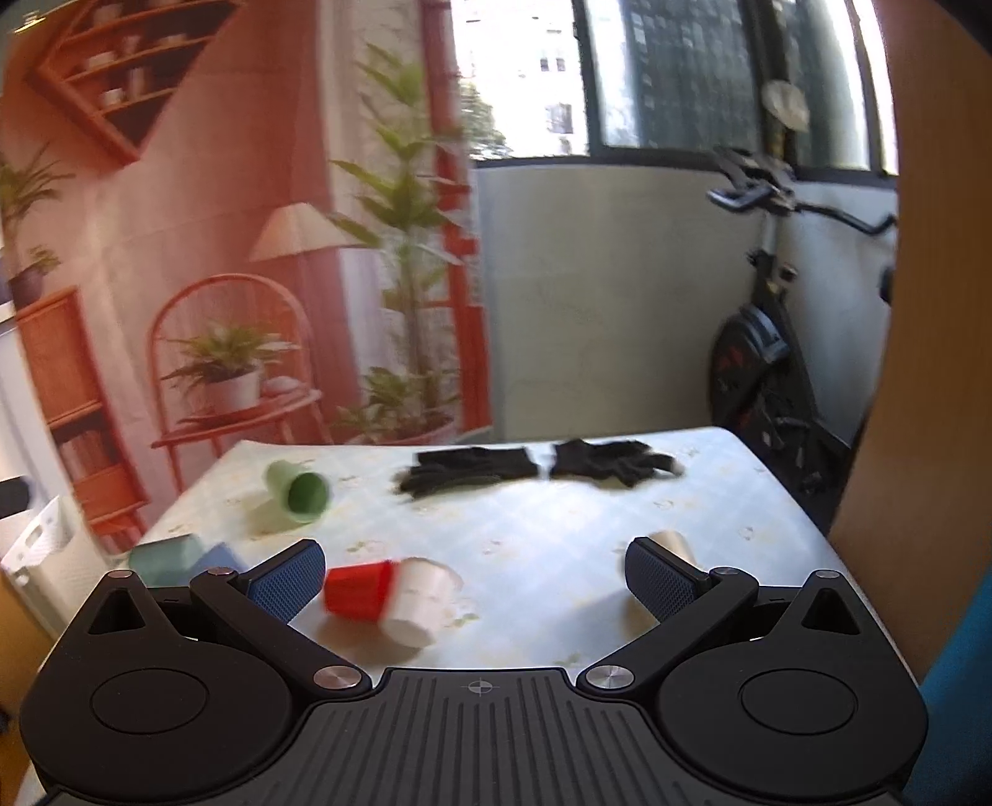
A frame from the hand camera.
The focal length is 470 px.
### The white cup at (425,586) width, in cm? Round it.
5 cm.

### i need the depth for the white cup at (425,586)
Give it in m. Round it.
0.40 m.

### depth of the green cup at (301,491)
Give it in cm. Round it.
59 cm.

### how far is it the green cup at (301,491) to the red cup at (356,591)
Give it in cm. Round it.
24 cm.

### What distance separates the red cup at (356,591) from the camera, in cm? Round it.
40 cm.

